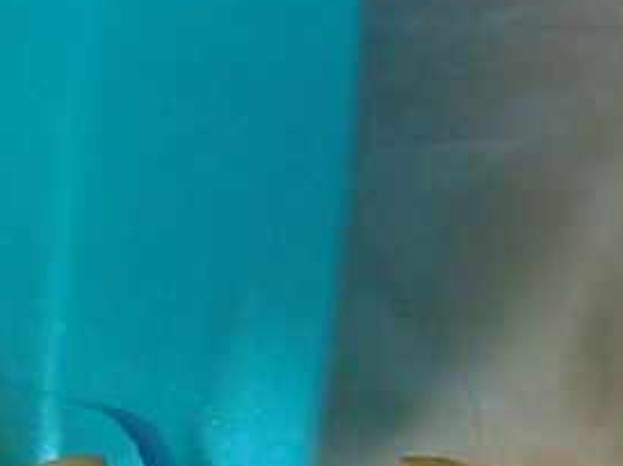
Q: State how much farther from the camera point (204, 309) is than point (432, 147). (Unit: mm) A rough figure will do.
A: About 26 mm.
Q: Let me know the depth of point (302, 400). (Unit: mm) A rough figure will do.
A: About 113 mm.
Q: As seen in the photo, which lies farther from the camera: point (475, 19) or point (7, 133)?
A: Point (7, 133).
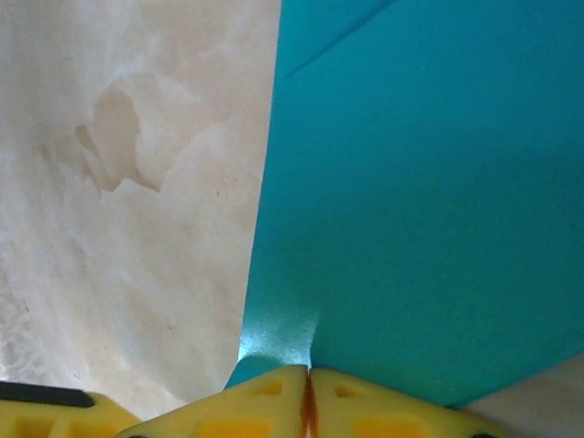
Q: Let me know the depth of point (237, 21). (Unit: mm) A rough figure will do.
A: About 83 mm.
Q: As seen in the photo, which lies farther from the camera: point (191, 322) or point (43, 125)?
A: Point (43, 125).
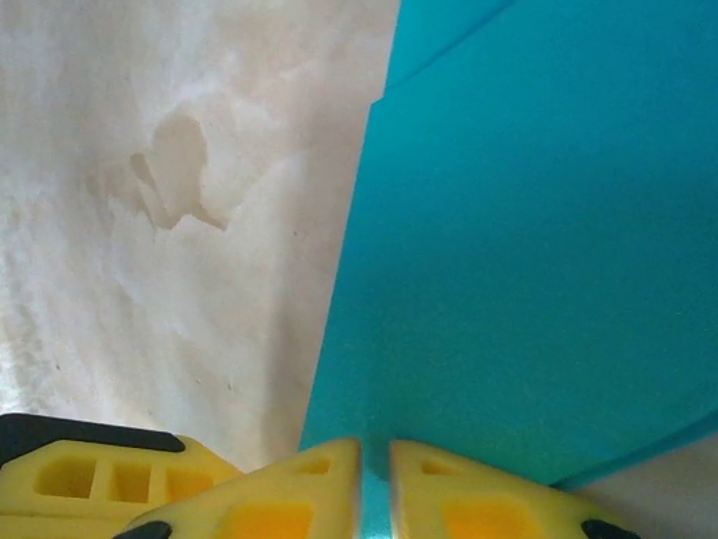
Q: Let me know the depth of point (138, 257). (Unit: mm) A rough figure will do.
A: About 157 mm.
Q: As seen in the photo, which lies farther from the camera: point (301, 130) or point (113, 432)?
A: Point (113, 432).
